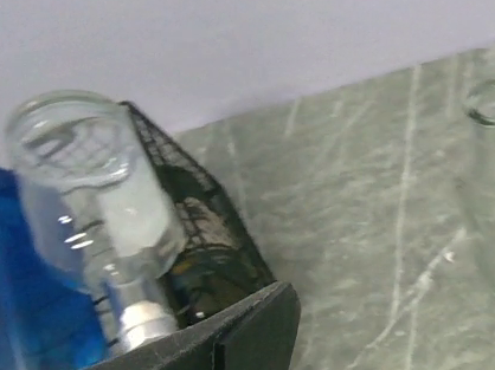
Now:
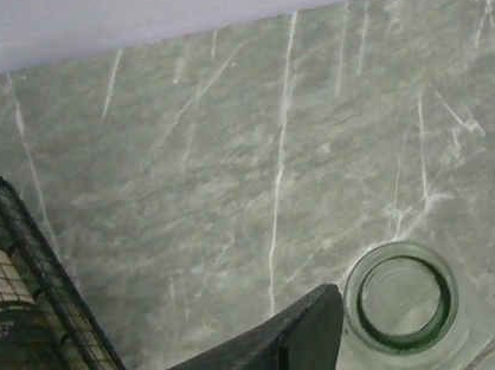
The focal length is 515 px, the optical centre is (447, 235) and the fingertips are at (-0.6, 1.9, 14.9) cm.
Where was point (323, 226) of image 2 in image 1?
[438, 206]
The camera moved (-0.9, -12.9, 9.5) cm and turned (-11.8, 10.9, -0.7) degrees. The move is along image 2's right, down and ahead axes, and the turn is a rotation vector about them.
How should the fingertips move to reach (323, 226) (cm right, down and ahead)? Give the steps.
Same point in image 1: (438, 206)
Lens distortion: small
Corrected for the turn = (438, 206) rotated by (11.8, -10.9, 0.7) degrees = (337, 94)
Parallax in y = 94 − 226 = -132 px
Pixels from centre = 94 − 235 = -141 px
Depth = (focal length × move down − pixels from centre × move ahead) ÷ parallax = (515 × (-12.9) − (-141) × 9.5) ÷ (-132) = (-6643.5 − (-1339.5)) ÷ (-132) = -5304 ÷ (-132) = 40.2 cm
Right of the camera = (x − centre x) × depth ÷ focal length = (323 − 447) × 40.2 ÷ 515 = -9.7 cm
Down from the camera = (y − centre y) × depth ÷ focal length = (226 − 235) × 40.2 ÷ 515 = -0.7 cm
From the fingertips = (right, down, depth) − fingertips = (-9.7, -0.7, 40.2) − (-0.6, 1.9, 14.9) = (-9.1, -2.6, 25.3) cm
Would closing now pinch that exact spot? no
